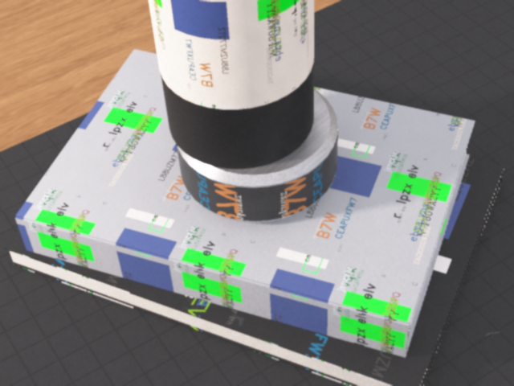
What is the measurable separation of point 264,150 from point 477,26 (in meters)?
0.265

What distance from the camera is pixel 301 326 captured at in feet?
1.584

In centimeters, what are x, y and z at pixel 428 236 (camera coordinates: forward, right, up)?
(48.4, 8.7, -2.2)

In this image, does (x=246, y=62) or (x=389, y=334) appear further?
(x=389, y=334)

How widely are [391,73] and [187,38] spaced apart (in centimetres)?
24.6

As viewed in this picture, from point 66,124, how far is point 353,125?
0.193 metres

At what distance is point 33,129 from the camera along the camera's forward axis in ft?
5.406

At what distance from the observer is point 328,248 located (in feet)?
1.581

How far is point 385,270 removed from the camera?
0.471 meters

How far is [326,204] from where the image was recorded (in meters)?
0.502

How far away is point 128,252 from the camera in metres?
0.491

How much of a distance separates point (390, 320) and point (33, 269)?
20.6 cm

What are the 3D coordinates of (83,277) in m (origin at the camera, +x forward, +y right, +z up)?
(0.517, -0.094, -0.046)

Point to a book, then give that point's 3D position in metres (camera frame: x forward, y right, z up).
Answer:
(259, 267), at (0.476, 0.001, -0.037)

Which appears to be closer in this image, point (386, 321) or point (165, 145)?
point (386, 321)

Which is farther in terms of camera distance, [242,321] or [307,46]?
[242,321]

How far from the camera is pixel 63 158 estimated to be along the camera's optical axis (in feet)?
1.755

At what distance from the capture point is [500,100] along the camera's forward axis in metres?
0.612
